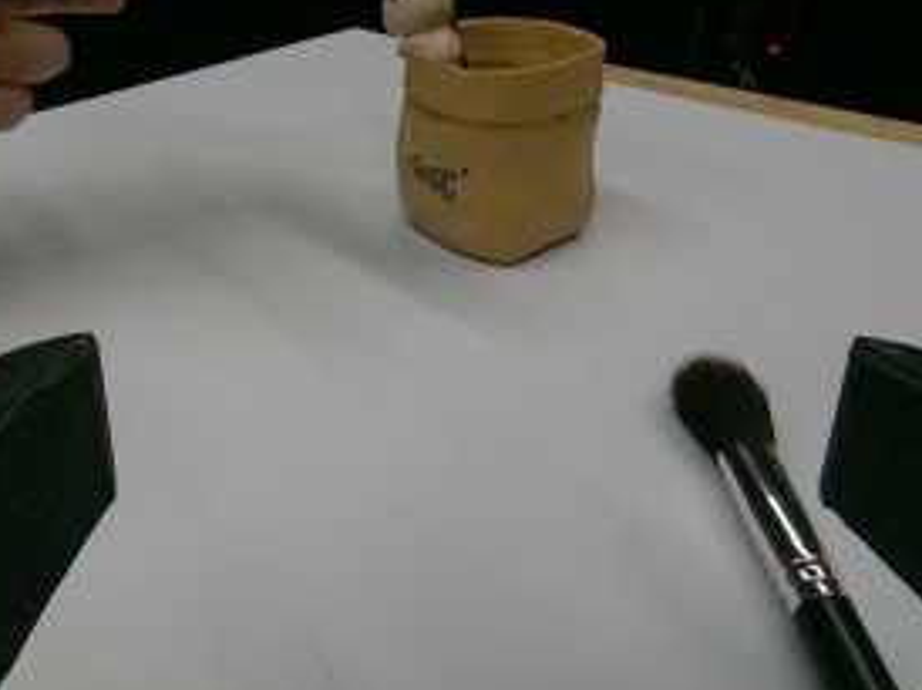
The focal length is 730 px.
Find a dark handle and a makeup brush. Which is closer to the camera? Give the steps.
Dark handle: at (819, 617), depth ≈ 14.5 cm
Makeup brush: at (718, 398), depth ≈ 19.5 cm
Compare the depths: 14.5 < 19.5
Closer: dark handle
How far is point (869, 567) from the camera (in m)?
0.17
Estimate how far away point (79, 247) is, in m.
0.33
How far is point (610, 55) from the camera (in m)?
1.43
